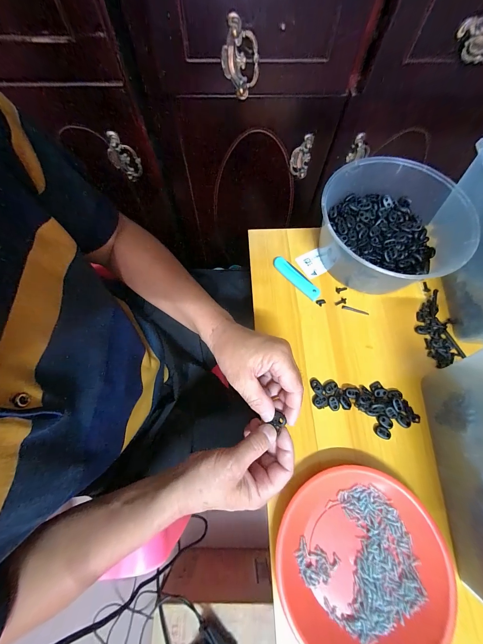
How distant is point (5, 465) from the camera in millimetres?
192

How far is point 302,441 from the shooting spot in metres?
0.35

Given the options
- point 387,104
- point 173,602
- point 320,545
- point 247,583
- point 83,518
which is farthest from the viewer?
point 247,583

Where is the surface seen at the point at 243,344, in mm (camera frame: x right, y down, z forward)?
(3, 25, 281)

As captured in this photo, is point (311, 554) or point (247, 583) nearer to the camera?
point (311, 554)

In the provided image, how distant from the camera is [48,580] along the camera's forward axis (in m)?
0.25

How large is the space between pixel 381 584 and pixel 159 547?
0.27 meters

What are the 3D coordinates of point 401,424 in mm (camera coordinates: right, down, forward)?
(227, 146, 356)

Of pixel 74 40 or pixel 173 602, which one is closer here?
pixel 74 40

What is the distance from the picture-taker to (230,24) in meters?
0.32

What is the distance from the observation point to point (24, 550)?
0.878ft

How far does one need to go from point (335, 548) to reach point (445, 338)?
34.3cm

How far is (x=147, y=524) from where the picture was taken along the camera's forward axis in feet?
0.82

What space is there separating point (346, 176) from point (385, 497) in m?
0.48

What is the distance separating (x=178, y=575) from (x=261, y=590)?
0.661 feet

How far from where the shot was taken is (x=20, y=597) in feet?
0.80

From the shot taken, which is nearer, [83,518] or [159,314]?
[83,518]

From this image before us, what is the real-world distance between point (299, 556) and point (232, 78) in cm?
65.3

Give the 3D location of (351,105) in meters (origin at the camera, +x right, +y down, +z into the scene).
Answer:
(0.193, -0.380, 0.441)

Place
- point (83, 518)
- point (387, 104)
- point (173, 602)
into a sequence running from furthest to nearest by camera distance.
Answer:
1. point (173, 602)
2. point (387, 104)
3. point (83, 518)

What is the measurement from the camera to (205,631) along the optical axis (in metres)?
0.46

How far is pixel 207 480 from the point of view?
250 millimetres

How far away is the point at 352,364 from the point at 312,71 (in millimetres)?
453
